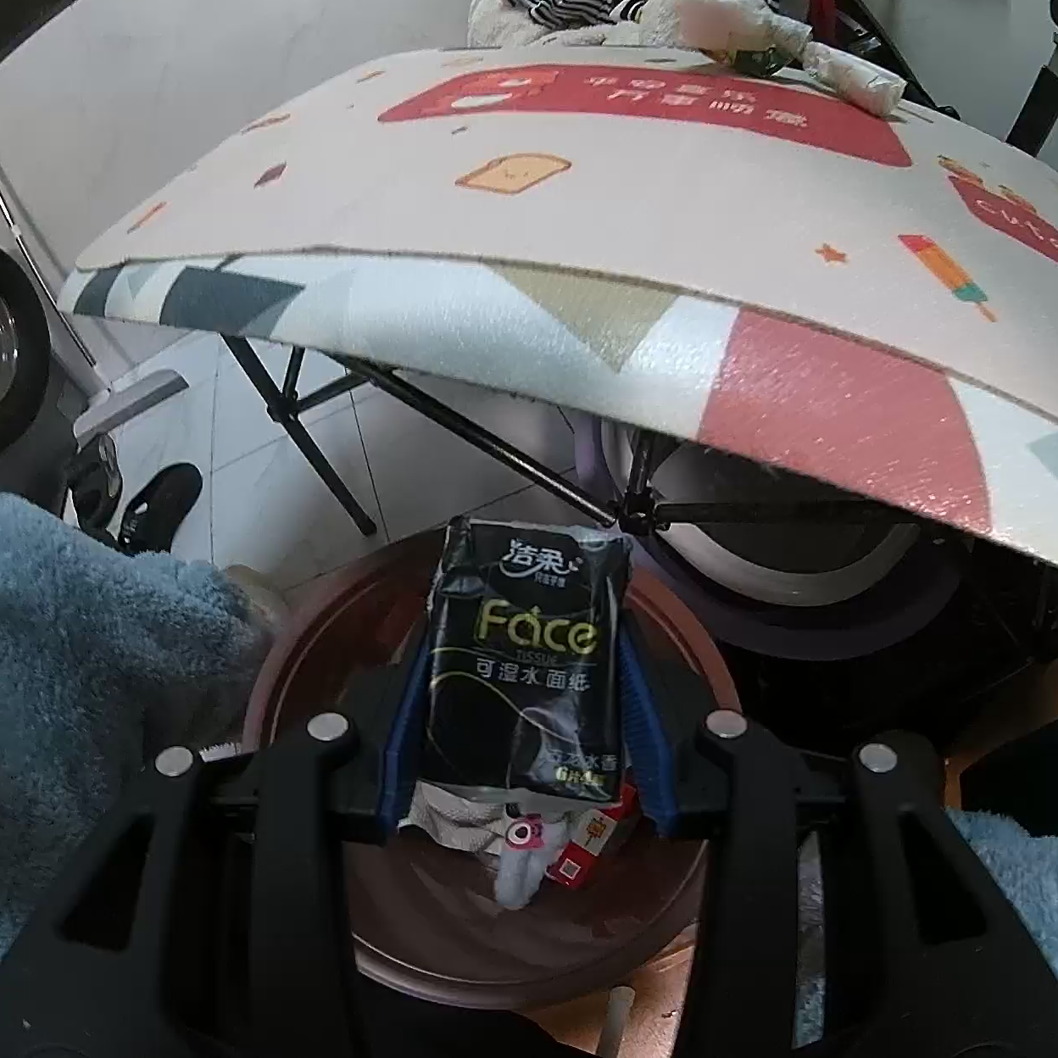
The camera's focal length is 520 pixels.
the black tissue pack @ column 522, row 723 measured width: 1.5 inches
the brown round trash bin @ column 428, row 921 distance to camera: 9.5 inches
